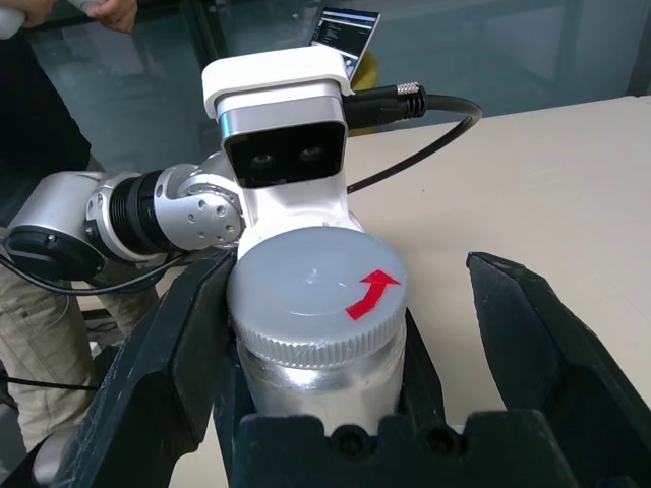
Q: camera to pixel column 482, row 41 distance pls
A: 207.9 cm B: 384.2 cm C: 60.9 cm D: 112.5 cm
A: D
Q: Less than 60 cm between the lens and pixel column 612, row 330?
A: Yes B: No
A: A
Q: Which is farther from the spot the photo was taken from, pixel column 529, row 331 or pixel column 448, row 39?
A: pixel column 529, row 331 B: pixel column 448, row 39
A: B
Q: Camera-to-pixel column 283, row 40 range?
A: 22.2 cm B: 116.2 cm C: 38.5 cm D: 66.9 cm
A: B
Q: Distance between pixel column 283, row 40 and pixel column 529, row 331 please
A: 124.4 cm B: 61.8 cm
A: A
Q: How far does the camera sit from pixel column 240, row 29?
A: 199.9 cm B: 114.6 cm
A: B
